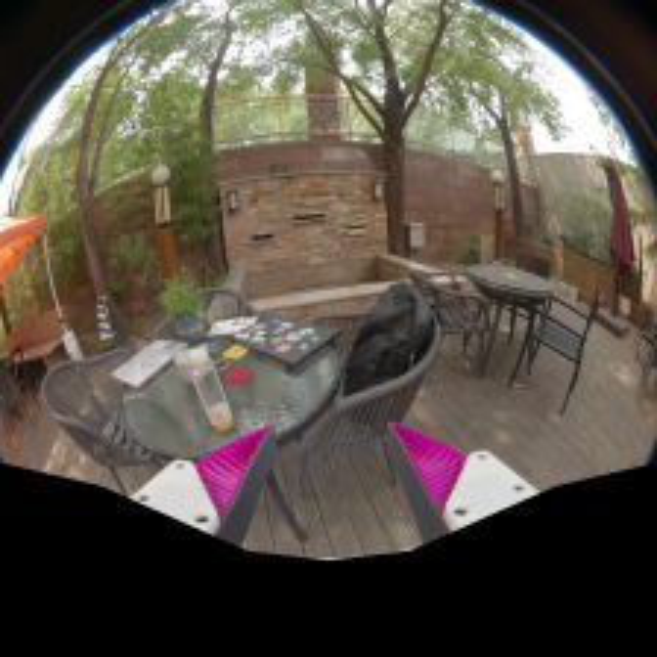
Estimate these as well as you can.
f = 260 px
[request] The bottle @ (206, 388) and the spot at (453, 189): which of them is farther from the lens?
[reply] the spot at (453, 189)
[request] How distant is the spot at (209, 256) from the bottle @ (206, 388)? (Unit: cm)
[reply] About 315.6 cm, straight-line.
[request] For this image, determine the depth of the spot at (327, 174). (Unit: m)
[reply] Its depth is about 3.305 m.
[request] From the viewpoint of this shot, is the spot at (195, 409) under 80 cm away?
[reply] yes
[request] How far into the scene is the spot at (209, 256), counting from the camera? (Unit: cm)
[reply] The camera is 311.4 cm from the spot at (209, 256).
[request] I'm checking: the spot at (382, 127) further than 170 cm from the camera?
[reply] yes
